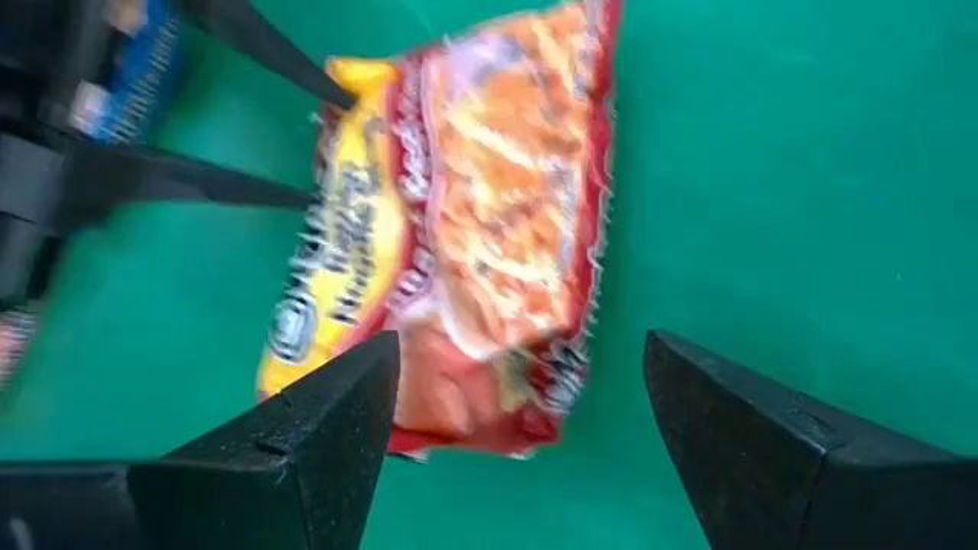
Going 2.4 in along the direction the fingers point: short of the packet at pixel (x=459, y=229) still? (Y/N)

N

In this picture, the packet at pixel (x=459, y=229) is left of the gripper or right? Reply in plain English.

To line up with the packet at pixel (x=459, y=229), the gripper must shift left.

